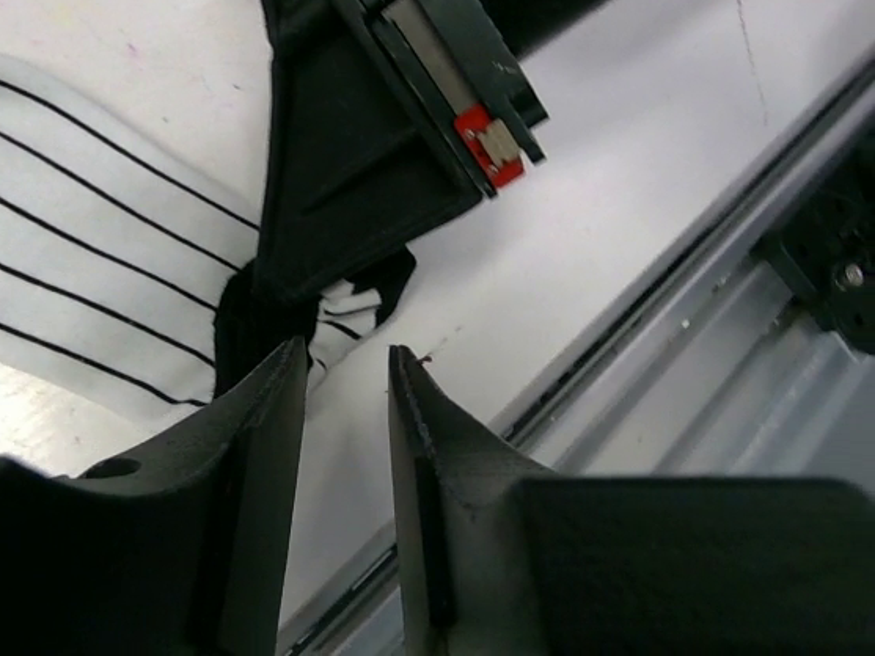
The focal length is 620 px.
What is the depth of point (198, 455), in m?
0.08
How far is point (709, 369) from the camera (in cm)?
25.7
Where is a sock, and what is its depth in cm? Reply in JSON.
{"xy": [38, 236], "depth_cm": 19.4}
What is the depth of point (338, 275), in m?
0.18
